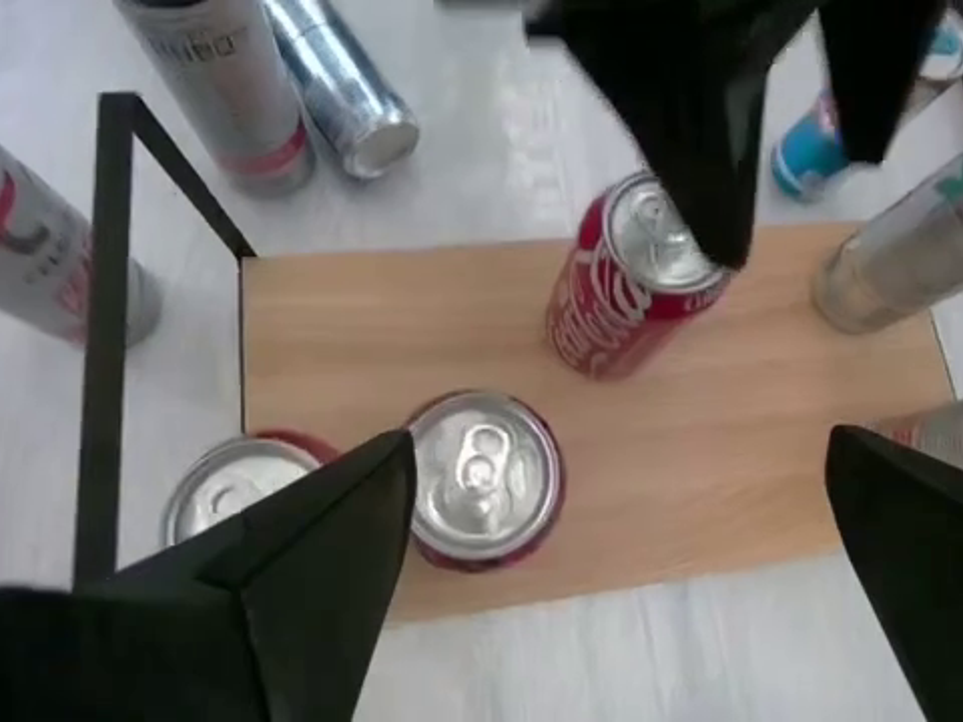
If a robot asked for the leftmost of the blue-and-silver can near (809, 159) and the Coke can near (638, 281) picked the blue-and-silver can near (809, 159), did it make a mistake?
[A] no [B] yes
B
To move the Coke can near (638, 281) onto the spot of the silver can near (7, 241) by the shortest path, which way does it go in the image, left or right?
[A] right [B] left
B
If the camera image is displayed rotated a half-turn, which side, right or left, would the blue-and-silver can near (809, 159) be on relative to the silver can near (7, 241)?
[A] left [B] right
A
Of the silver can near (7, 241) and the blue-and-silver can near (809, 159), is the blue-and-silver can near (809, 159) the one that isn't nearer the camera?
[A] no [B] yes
B
